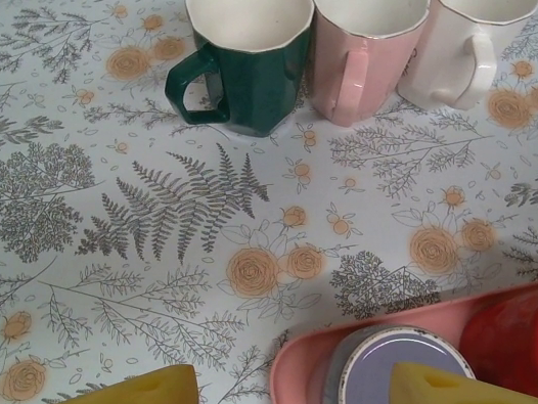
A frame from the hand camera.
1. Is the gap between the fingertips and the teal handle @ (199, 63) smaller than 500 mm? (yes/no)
Yes
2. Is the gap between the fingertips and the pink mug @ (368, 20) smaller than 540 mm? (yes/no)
Yes
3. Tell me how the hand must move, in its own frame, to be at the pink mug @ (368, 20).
61 mm to the right / 88 mm up / 281 mm forward
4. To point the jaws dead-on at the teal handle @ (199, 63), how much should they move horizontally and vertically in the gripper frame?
58 mm to the left / 60 mm up
